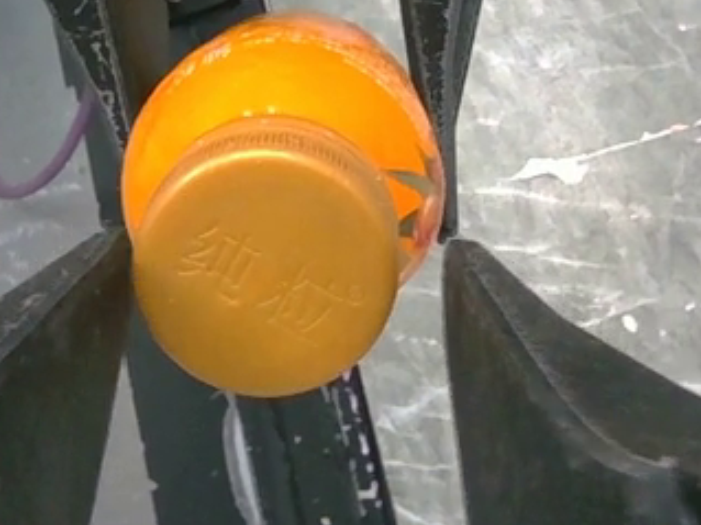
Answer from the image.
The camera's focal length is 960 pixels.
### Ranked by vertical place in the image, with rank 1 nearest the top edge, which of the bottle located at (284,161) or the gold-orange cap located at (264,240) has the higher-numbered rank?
The gold-orange cap.

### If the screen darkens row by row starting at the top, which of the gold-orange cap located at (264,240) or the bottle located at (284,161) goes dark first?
The bottle.

